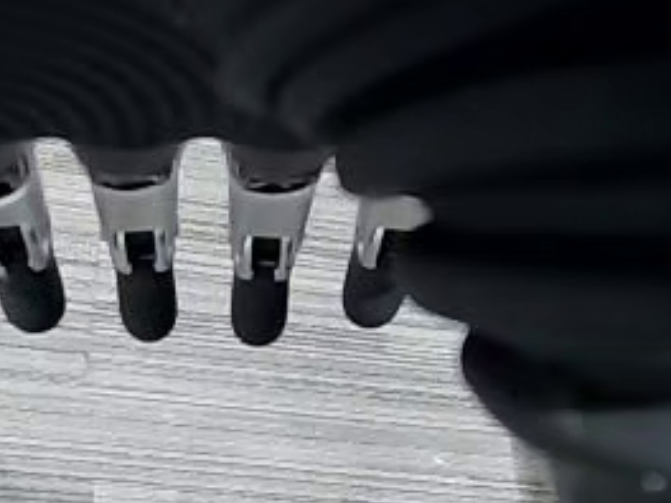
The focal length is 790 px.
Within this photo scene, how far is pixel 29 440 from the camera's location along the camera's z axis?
2.067 feet

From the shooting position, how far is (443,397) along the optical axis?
30.79 inches

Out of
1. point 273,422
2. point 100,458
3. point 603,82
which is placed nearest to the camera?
point 603,82

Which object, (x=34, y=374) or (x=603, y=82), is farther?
(x=34, y=374)

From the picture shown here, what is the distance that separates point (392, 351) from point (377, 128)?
733 millimetres

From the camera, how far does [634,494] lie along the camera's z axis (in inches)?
2.68

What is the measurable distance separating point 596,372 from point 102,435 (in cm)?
64.2

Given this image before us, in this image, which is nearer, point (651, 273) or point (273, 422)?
point (651, 273)

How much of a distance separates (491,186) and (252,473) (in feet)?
2.116

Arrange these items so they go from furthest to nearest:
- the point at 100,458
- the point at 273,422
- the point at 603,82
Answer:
the point at 273,422 → the point at 100,458 → the point at 603,82

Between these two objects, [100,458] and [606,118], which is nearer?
[606,118]

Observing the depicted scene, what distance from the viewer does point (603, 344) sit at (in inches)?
2.60

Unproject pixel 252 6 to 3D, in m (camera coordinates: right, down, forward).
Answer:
(-0.007, -0.019, 0.069)

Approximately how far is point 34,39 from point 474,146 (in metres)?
0.044

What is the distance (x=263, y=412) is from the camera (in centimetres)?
71.1

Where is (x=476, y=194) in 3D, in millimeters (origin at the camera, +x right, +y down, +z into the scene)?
(11, -4, 69)

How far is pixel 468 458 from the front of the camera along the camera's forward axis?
754 mm

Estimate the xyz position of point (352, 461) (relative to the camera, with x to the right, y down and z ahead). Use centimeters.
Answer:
(1.6, 19.2, 71.2)

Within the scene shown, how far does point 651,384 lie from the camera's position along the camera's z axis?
0.213ft

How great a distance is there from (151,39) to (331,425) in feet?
2.212

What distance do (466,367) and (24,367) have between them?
0.655 m

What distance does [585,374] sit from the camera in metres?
0.068

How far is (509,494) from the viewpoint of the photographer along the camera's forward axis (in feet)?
2.445
